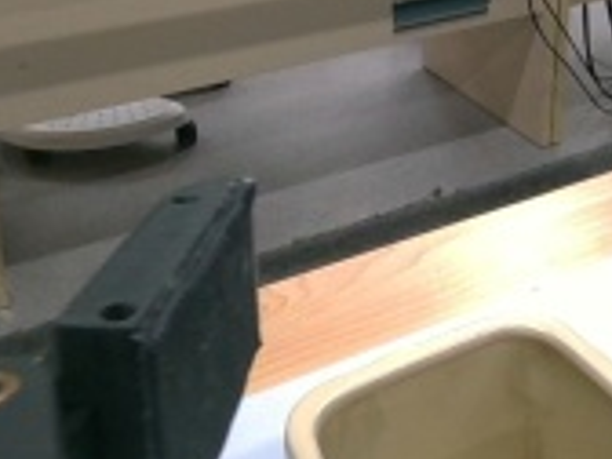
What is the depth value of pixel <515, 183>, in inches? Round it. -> 64 in
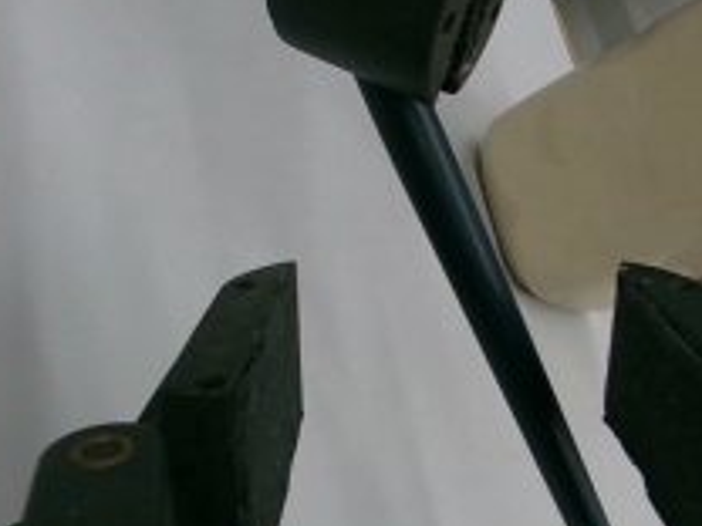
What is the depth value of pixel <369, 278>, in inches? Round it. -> 8 in
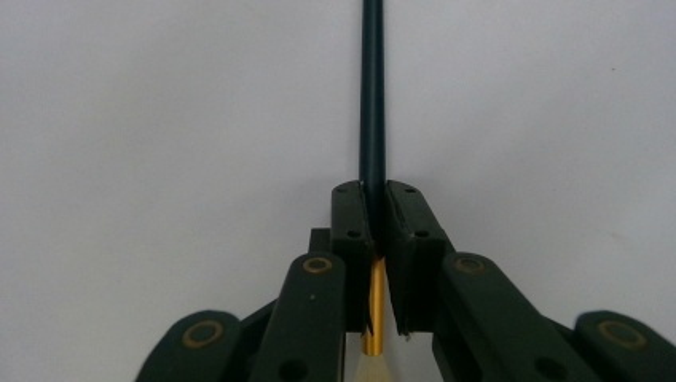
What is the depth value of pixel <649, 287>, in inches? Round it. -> 4 in
